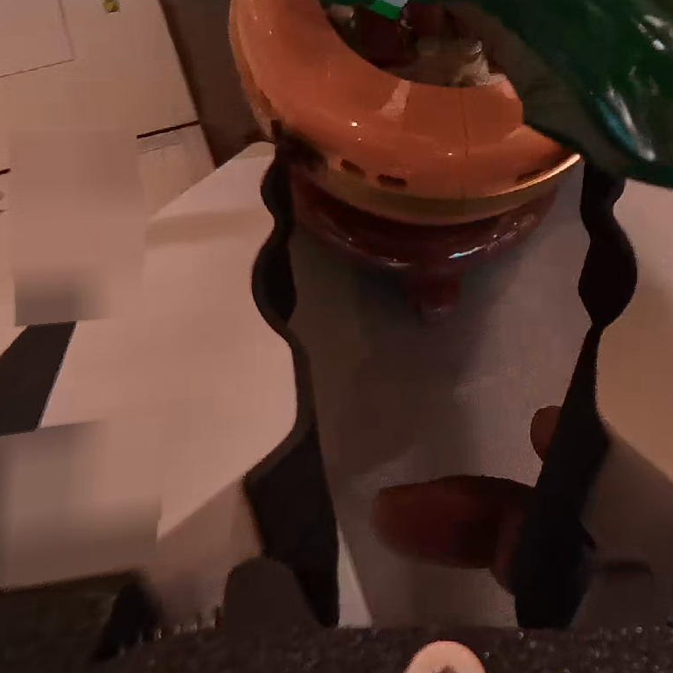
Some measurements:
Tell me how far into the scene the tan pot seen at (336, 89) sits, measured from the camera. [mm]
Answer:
~118 mm.
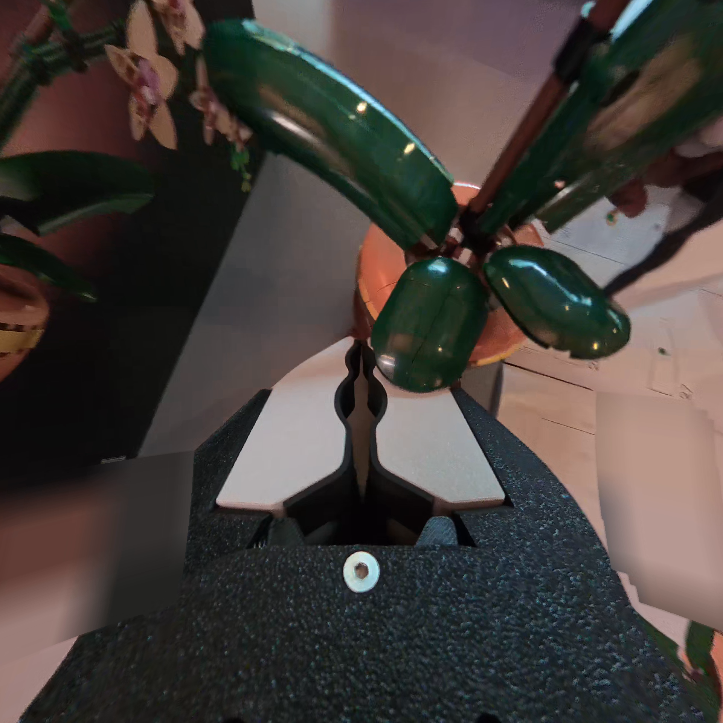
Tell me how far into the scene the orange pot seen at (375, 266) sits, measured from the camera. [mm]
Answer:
~125 mm.
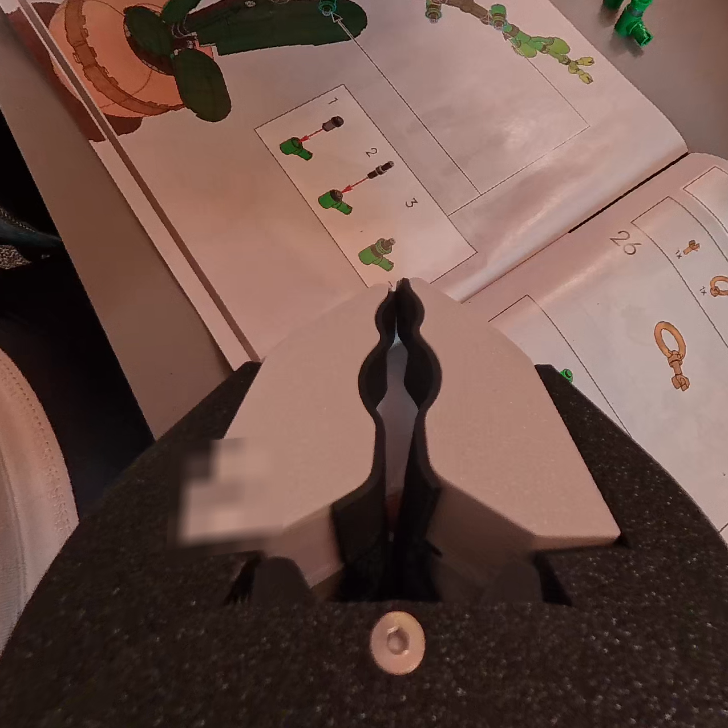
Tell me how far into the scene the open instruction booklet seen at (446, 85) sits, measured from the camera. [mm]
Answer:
~160 mm.
